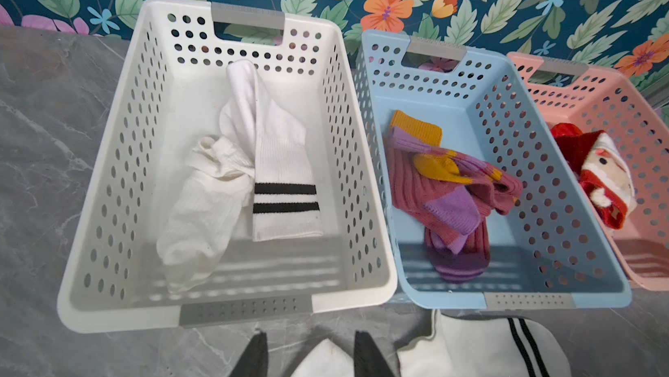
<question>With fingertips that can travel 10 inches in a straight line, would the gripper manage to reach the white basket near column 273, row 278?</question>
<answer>Yep</answer>
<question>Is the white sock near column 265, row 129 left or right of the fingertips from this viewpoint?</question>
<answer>Left</answer>
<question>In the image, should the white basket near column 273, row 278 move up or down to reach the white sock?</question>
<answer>Up</answer>
